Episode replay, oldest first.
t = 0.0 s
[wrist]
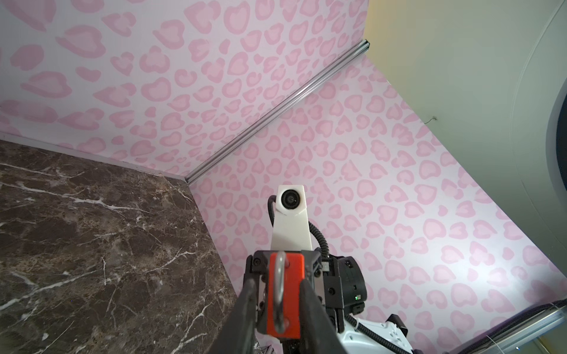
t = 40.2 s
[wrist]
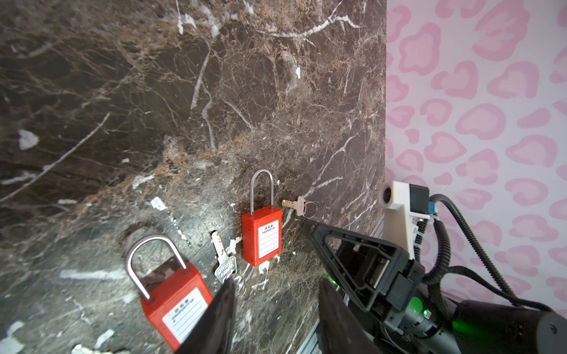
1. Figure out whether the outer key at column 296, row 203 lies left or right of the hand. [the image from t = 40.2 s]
right
